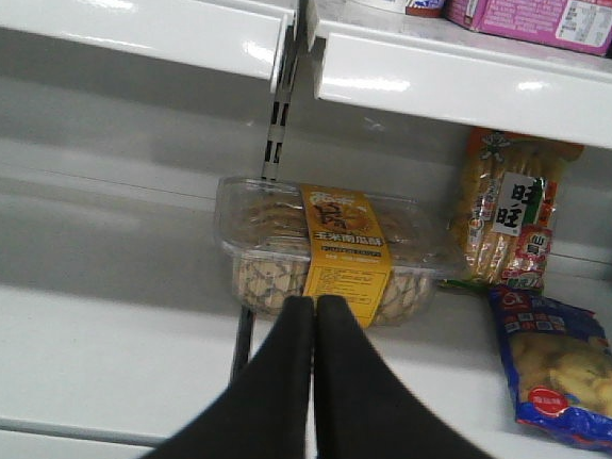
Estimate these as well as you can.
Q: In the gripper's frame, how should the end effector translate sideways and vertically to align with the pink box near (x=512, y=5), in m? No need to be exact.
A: Right by 0.12m / up by 0.07m
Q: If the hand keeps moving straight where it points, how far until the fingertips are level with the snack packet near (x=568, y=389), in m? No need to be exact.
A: 0.25m
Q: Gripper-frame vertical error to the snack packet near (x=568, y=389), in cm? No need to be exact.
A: Down by 23cm
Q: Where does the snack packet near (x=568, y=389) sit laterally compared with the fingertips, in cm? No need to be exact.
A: Right by 21cm
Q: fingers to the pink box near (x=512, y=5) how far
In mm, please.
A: 263mm
